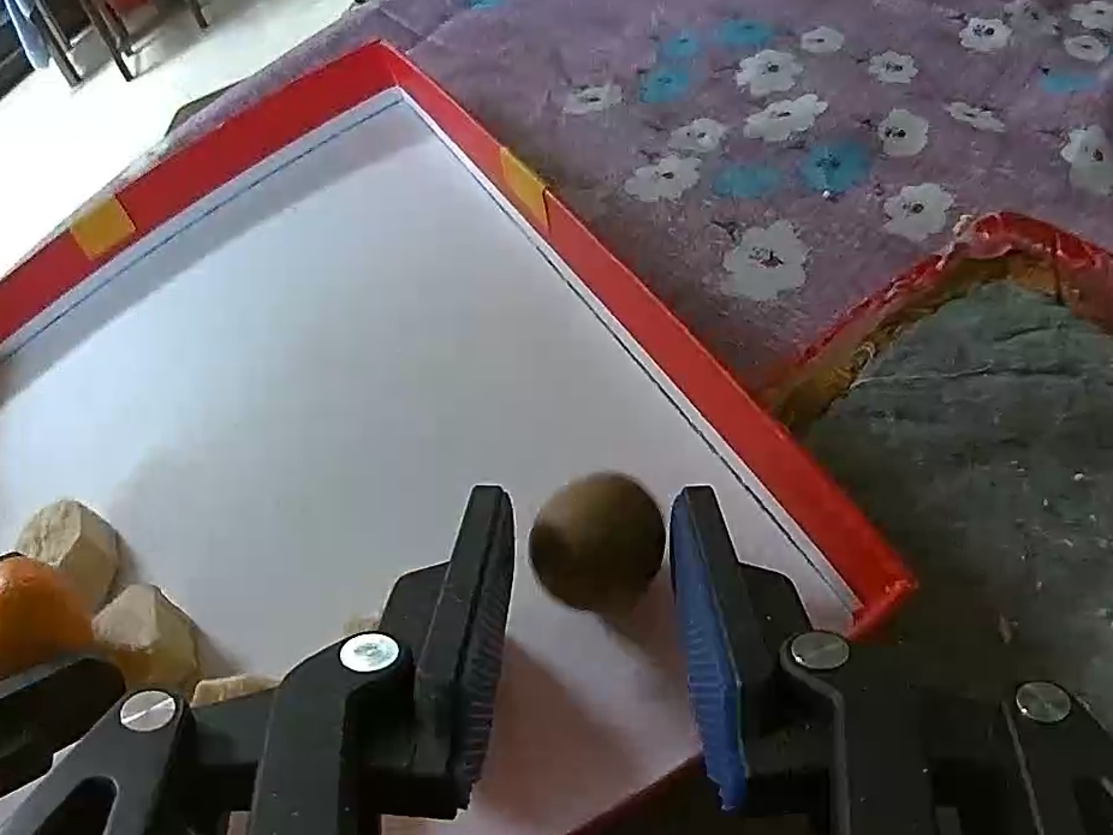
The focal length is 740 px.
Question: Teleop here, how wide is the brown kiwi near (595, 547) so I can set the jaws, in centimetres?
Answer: I'd estimate 2.3 cm.

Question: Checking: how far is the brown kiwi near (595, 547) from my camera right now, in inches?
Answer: About 4.6 in.

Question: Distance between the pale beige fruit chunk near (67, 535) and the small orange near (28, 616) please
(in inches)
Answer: Approximately 1.9 in.

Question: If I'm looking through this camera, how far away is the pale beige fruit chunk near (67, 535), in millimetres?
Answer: Approximately 149 mm.

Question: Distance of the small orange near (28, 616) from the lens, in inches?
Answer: Its depth is about 4.2 in.

